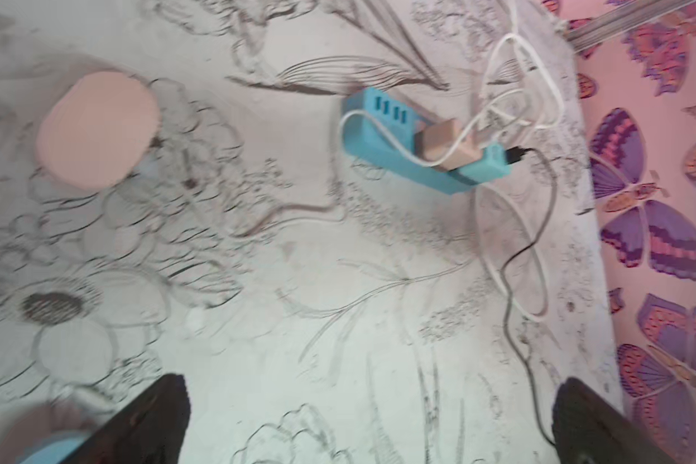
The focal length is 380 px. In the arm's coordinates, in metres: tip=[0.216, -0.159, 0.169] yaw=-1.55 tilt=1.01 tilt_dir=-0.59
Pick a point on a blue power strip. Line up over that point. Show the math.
Blue power strip: at (365, 144)
Where the gripper would land: (176, 351)
Gap right in the image ≈ 0.116 m
Gap up in the image ≈ 0.140 m
Image right, in the arm's axes = (cos(yaw), sin(yaw)) = (cos(-1.55), sin(-1.55)) = (0.021, -1.000)
Image up, in the arm's axes = (-sin(yaw), cos(yaw)) = (1.000, 0.021)
Move = gap right × image right + gap up × image up = 0.116 × (0.021, -1.000) + 0.140 × (1.000, 0.021) = (0.142, -0.113) m
Target = tip + move = (0.216, -0.159) + (0.142, -0.113) = (0.358, -0.272) m
Distance to move = √(0.142² + (-0.113)²) = 0.181 m
Already lined up (within 0.02 m)? 0.181 ≥ 0.02, so no
